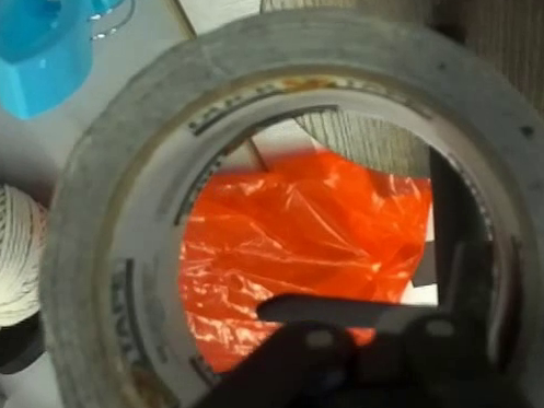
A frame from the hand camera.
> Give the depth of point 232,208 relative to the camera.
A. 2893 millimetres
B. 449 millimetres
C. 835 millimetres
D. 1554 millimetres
B
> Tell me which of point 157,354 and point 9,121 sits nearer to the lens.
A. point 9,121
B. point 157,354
B
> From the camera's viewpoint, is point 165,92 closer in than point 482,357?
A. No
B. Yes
A
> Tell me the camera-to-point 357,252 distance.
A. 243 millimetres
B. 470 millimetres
B
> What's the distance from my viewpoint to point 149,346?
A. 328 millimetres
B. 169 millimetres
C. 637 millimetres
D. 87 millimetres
B
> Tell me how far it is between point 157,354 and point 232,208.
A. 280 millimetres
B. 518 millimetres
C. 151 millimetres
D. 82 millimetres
A
